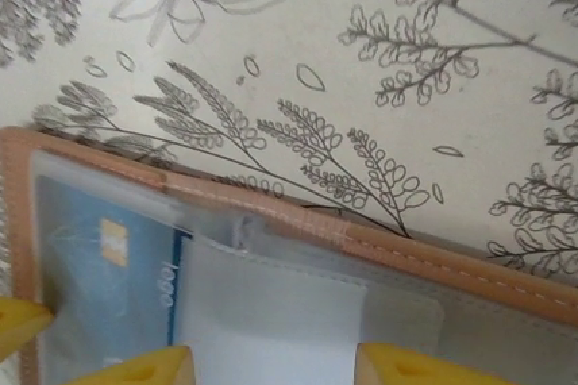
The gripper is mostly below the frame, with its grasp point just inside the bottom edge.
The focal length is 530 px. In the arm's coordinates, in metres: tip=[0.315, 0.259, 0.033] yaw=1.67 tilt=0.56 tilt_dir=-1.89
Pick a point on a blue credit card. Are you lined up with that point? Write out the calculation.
Blue credit card: pixel (110, 261)
Spot straight below the gripper: (325, 317)
Error right in the picture ≈ -0.059 m
Error up in the picture ≈ 0.003 m
Picture right, in the arm's axes = (cos(yaw), sin(yaw)) = (cos(1.67), sin(1.67)) = (-0.099, 0.995)
Picture up, in the arm's axes = (-sin(yaw), cos(yaw)) = (-0.995, -0.099)
Move = error right × picture right + error up × picture up = -0.059 × (-0.099, 0.995) + 0.003 × (-0.995, -0.099) = (0.003, -0.059) m
New position = tip + move = (0.315, 0.259) + (0.003, -0.059) = (0.318, 0.200) m
Length of the move = √(0.003² + (-0.059)²) = 0.059 m
Lined up (within 0.02 m)? 0.059 ≥ 0.02, so no
